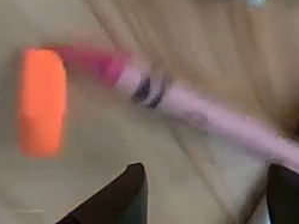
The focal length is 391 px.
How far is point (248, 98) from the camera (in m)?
0.110
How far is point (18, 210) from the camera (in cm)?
11.9
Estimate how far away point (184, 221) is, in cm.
13.8
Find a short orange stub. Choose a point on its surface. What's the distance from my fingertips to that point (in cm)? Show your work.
Where the fingertips would meet: pixel (214, 179), depth ≈ 10.9 cm
Short orange stub: pixel (40, 101), depth ≈ 9.0 cm
Forward = object depth - fingertip depth = 9.0 - 10.9 = -1.9 cm
Right of the fingertips ≈ -4.2 cm
Down from the fingertips ≈ -2.1 cm
Distance = √(forward² + right² + down²) = √((-1.9)² + (-4.2)² + (-2.1)²) = 5.1 cm
